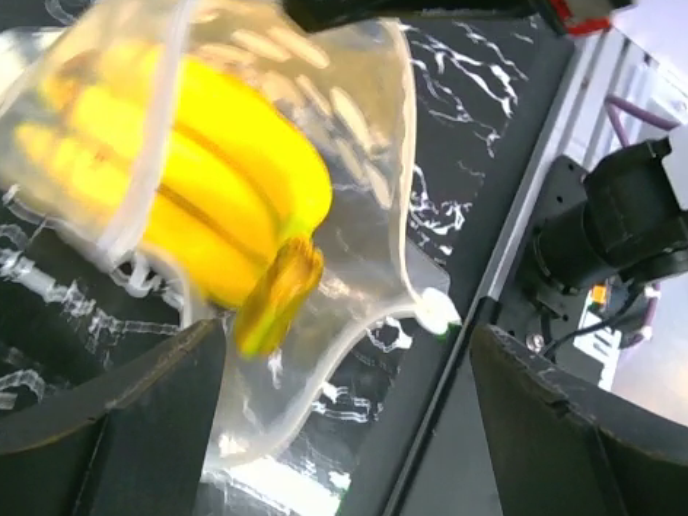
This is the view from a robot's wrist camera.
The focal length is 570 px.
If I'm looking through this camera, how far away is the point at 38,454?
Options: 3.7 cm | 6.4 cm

6.4 cm

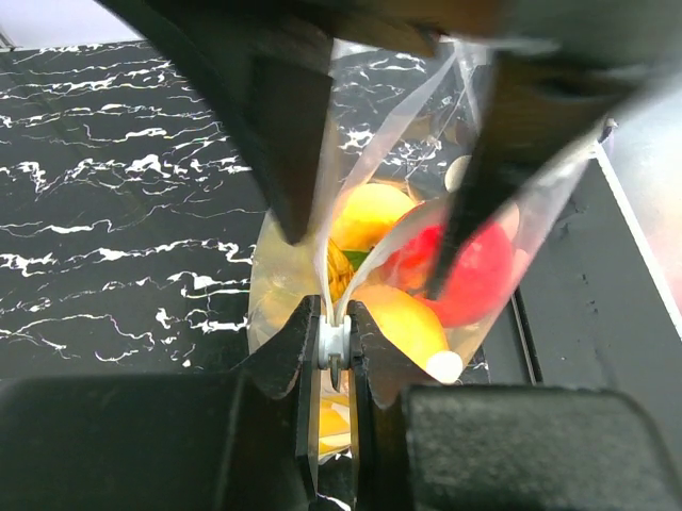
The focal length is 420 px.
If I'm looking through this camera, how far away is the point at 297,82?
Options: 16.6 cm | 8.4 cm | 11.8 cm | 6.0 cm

11.8 cm

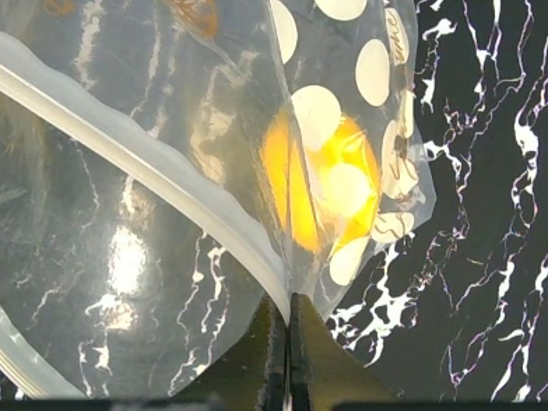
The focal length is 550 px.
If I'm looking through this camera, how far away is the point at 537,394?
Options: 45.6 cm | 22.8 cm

45.6 cm

